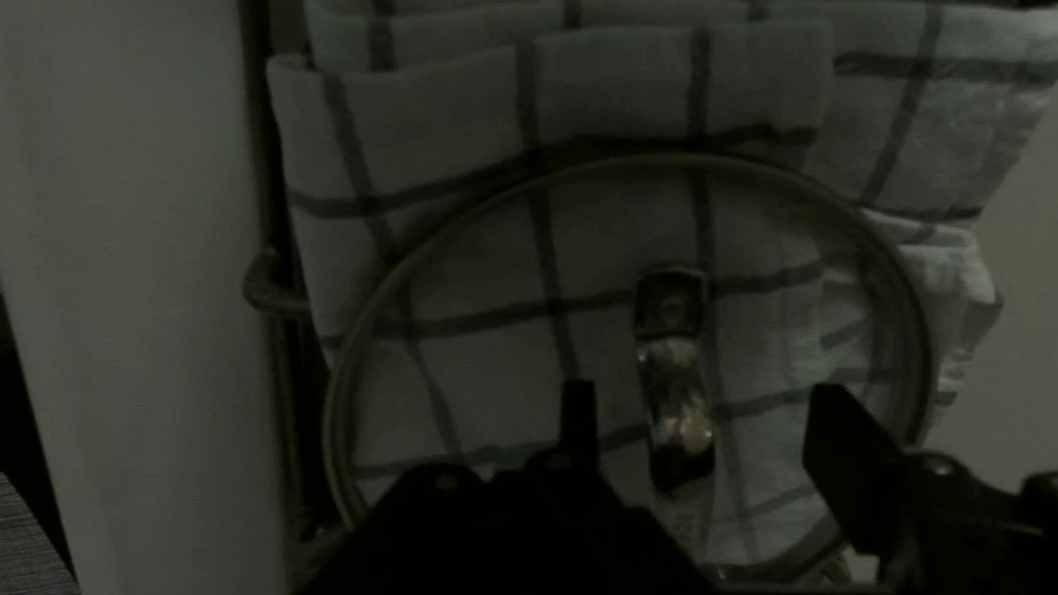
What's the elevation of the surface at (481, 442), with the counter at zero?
6.2 cm

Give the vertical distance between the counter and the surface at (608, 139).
6.3 cm

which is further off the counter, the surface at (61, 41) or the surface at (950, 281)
The surface at (950, 281)

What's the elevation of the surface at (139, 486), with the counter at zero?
0.0 cm

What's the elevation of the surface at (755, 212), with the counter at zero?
6.3 cm

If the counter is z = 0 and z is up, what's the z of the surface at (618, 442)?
6.5 cm

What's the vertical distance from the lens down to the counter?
21.8 cm

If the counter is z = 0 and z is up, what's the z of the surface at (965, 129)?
6.3 cm

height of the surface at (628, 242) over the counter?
6.1 cm

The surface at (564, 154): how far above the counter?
6.2 cm

